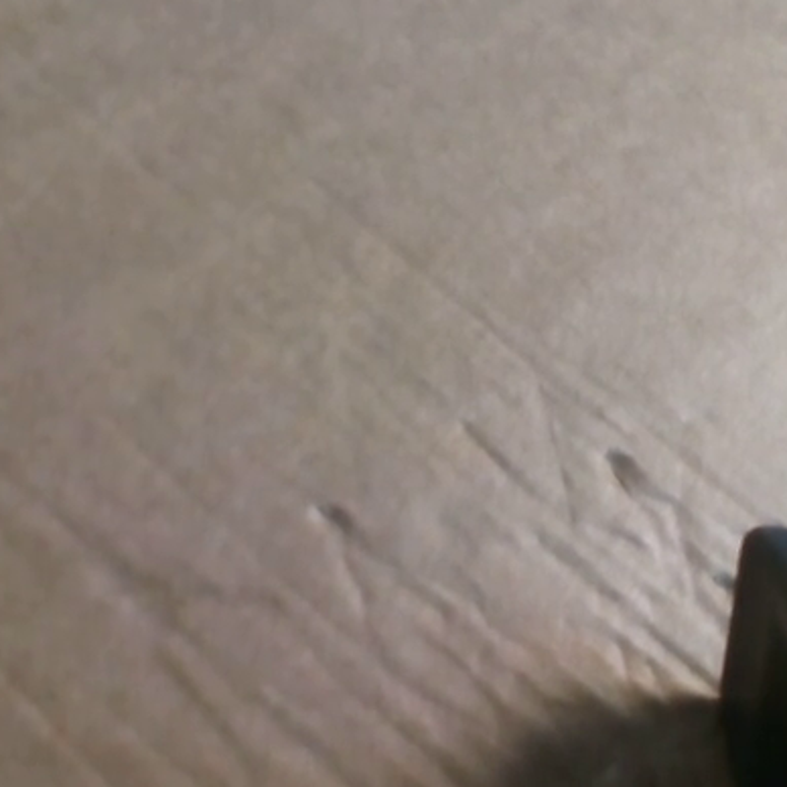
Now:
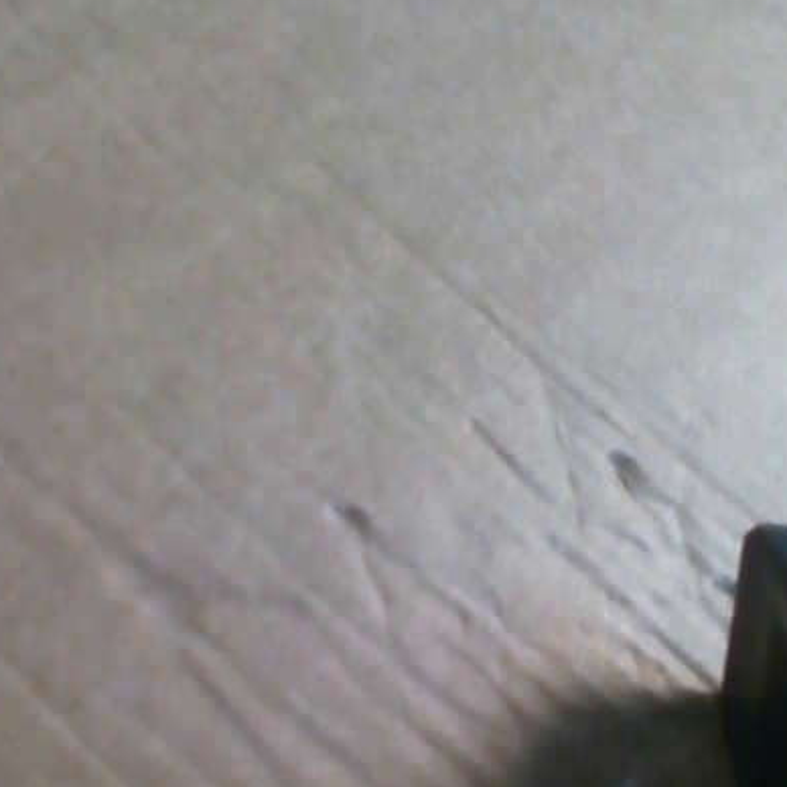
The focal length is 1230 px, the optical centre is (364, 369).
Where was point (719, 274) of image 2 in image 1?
[726, 278]
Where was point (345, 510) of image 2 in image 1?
[329, 511]
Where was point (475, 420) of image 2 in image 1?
[467, 423]
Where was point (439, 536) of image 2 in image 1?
[423, 536]
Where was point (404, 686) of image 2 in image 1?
[381, 679]
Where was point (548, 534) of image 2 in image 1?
[536, 533]
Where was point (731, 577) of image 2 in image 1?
[730, 573]
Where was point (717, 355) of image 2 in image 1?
[721, 358]
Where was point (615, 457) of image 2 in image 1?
[612, 456]
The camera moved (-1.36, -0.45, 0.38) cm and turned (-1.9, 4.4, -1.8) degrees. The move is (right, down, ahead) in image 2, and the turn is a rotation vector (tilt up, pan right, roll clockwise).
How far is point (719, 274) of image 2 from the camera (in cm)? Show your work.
Same point in image 1: (726, 278)
Lens distortion: small
With the camera's turn undone = (726, 278) rotated by (1.9, -4.4, 1.8) degrees = (630, 249)
Disparity in x = 630 − 719 = -89 px
Pixels from centre = 630 − 364 = 266 px
Depth = (focal length × move right − pixels from centre × move ahead) / disparity = (1230 × (-1.36) − 266 × 0.38) / (-89) = (-1672.8 − 101.08) / (-89) = -1773.88 / (-89) = 19.9 cm
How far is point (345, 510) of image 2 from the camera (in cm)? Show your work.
Same point in image 1: (329, 511)
Lens distortion: small
With the camera's turn undone = (329, 511) rotated by (1.9, -4.4, 1.8) degrees = (231, 468)
Disparity in x = 231 − 345 = -114 px
Pixels from centre = 231 − 364 = -133 px
Depth = (focal length × move right − pixels from centre × move ahead) / disparity = (1230 × (-1.36) − (-133) × 0.38) / (-114) = (-1672.8 − (-50.54)) / (-114) = -1622.26 / (-114) = 14.2 cm
